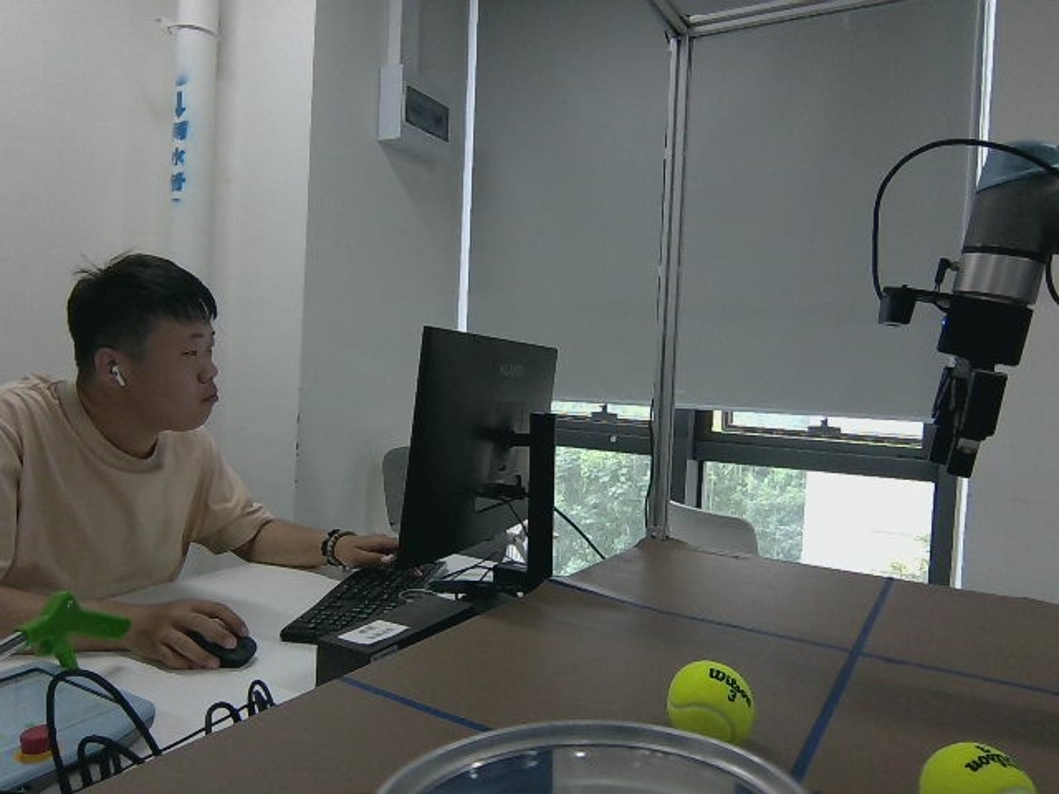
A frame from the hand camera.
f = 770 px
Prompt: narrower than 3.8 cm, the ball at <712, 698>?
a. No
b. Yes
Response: a.

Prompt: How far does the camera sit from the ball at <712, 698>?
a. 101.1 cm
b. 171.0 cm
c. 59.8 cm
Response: c.

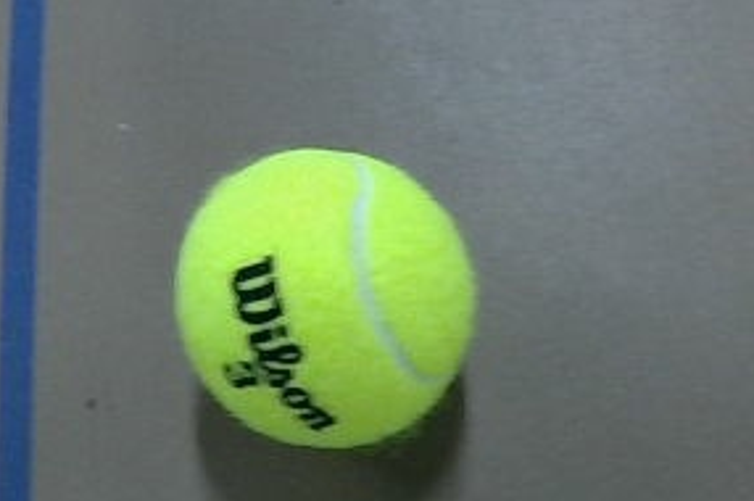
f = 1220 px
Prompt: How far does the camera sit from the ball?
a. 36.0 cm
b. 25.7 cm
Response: b.

